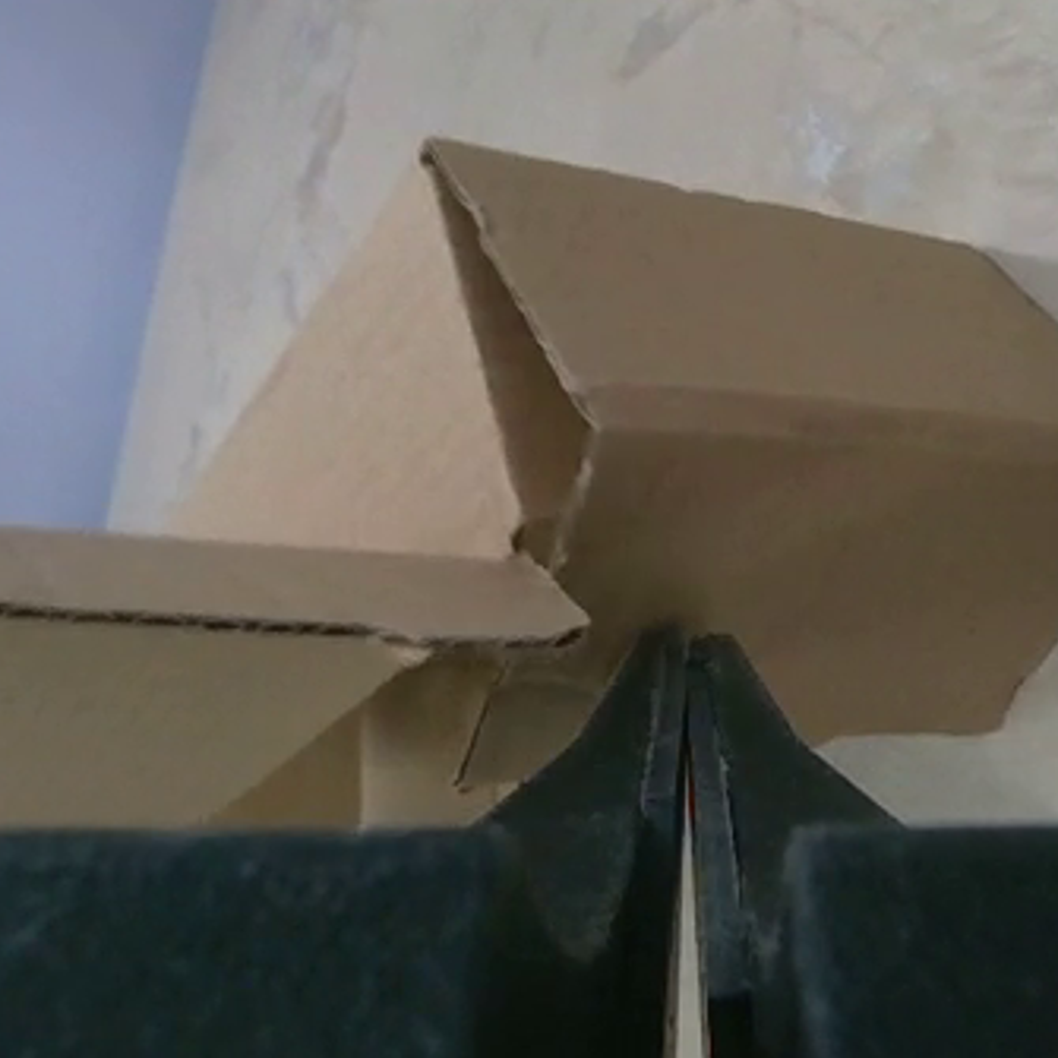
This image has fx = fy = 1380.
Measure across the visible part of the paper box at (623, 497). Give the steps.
Actual span ~ 10.4 cm
Opposite edges: (329, 290), (956, 732)
Span in pixels = sqrt((956 - 329)**2 + (732 - 290)**2) = 767 px
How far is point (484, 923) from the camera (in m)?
0.036
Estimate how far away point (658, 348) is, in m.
0.144
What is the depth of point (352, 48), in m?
0.526
